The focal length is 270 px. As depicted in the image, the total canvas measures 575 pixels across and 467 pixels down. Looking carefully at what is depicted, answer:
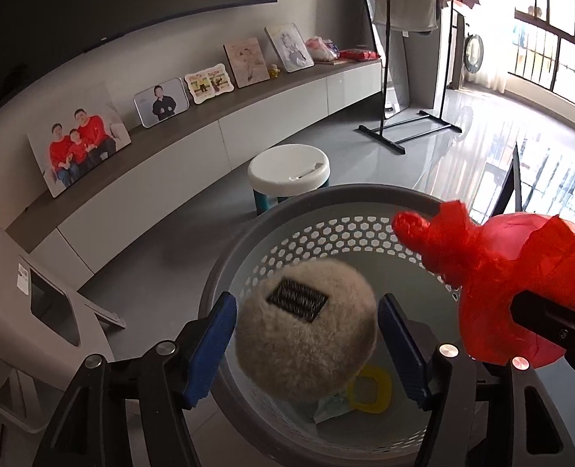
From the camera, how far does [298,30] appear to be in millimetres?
1056

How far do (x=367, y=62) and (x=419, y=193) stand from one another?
3.930 feet

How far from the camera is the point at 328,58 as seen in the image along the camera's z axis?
3.499ft

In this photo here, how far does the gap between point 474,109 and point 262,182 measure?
2.04 m

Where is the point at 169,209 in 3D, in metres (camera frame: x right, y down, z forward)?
(-0.343, -0.068, 0.713)

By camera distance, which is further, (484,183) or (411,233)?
(484,183)

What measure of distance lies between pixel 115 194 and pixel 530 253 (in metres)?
0.73

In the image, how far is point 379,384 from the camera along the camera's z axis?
328mm

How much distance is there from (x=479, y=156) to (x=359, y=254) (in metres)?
1.33

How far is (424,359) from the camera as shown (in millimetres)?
68

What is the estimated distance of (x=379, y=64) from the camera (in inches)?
44.72

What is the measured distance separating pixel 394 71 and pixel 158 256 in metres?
1.73

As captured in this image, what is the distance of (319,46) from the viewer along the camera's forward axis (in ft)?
3.38

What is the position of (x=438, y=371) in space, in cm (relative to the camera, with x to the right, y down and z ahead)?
(4.5, 4.3, 6.4)

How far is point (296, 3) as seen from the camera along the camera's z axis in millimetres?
948

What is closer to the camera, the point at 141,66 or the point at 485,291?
the point at 485,291

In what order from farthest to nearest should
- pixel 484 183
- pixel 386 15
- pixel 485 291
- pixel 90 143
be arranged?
1. pixel 484 183
2. pixel 386 15
3. pixel 90 143
4. pixel 485 291

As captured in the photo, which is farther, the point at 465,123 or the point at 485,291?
the point at 465,123

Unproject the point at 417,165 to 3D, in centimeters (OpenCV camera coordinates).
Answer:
(58.7, -31.3, 108.1)

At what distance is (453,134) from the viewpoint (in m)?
1.29

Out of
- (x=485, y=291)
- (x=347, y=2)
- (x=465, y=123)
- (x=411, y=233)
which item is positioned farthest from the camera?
(x=465, y=123)

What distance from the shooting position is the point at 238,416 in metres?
0.13

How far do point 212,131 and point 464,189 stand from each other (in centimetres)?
100.7
